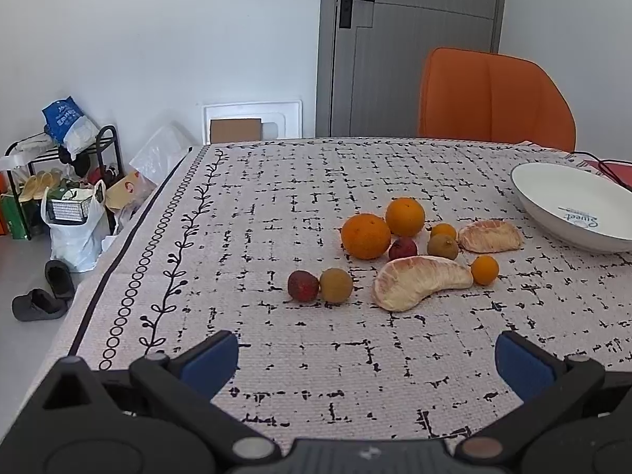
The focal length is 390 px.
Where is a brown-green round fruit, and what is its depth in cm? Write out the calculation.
Position in the image: (336, 283)
Edges: (336, 268), (336, 303)
Size in pixels = 303 − 268 = 35 px
True size ≈ 2.6 cm
Depth = focal length × true size ÷ size in pixels = 390 × 2.6 ÷ 35 = 29.0 cm
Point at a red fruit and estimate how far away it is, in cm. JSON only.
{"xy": [304, 287], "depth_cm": 28.4}
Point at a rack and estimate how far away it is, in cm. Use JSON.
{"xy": [105, 140], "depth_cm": 149.0}
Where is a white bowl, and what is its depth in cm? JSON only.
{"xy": [581, 207], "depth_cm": 46.8}
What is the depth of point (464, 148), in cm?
63.3
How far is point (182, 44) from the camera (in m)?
1.461
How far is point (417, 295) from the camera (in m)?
0.296
